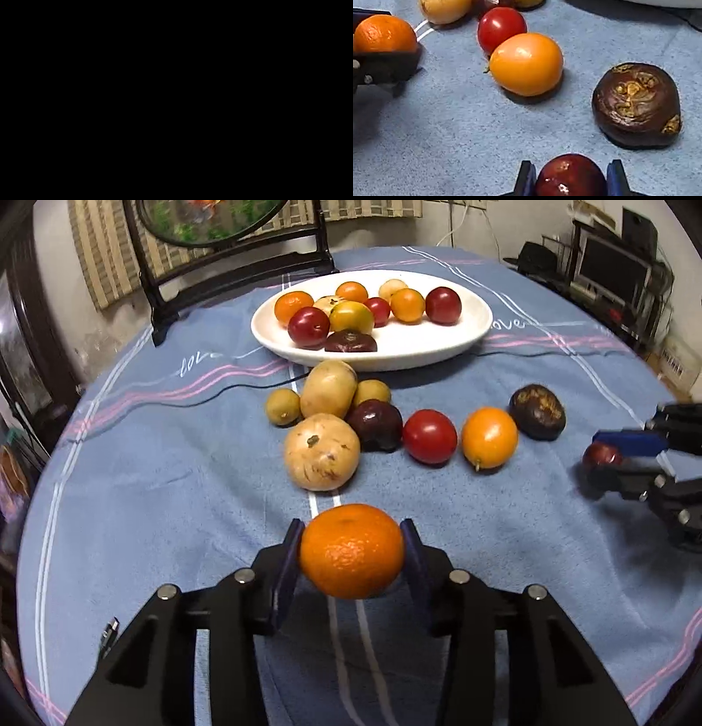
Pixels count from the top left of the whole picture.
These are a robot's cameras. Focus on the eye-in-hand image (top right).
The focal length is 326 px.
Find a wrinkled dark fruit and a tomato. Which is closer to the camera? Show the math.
Wrinkled dark fruit: pixel (635, 104), depth ≈ 14.9 cm
Tomato: pixel (501, 28), depth ≈ 18.8 cm
Depths: 14.9 < 18.8
Closer to the camera: wrinkled dark fruit
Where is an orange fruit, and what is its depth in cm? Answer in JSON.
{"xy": [526, 65], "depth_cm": 16.3}
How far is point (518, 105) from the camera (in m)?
0.177
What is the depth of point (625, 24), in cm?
21.8
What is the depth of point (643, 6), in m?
0.229
